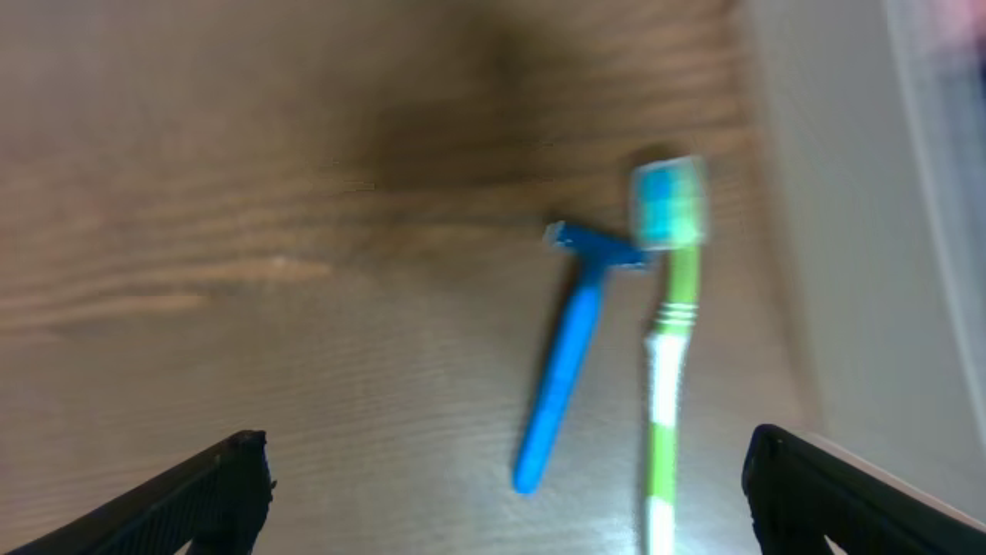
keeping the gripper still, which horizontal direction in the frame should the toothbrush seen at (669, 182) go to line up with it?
Left
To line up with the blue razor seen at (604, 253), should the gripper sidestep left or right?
Right
